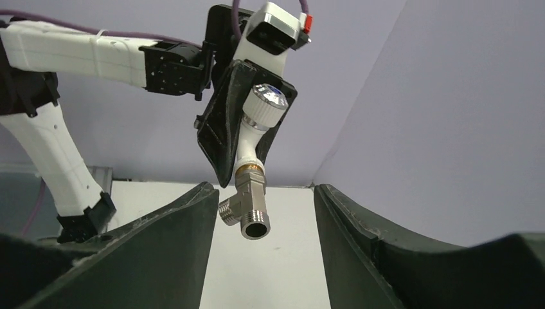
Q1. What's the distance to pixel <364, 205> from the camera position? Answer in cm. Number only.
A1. 91.9

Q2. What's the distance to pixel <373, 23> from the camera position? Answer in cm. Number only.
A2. 82.0

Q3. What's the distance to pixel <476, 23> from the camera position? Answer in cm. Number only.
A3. 64.1

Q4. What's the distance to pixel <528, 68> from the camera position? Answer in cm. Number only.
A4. 55.3

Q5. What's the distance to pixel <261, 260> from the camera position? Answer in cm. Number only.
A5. 72.7

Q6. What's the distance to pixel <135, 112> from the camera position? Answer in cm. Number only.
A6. 73.5

